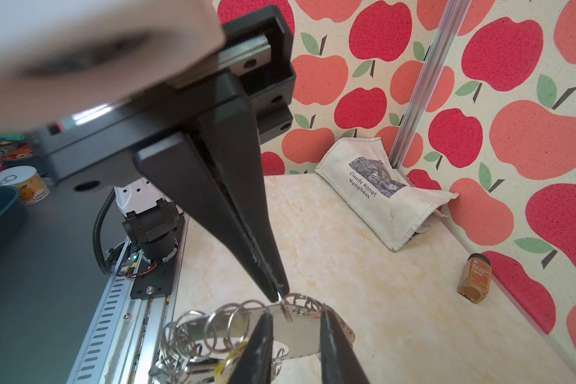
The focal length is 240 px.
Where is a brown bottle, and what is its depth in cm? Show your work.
Pixel: (475, 279)
Endpoints: (470, 300), (482, 254)
Apparent size = sqrt((482 - 470)**2 + (300 - 254)**2) = 48 px
Real size ~ 10.9 cm
Depth = focal length * real size / apparent size = 240 * 10.9 / 48 = 54.5 cm
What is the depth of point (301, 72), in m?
0.67
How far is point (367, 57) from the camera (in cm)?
68.1
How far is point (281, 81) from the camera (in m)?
0.11
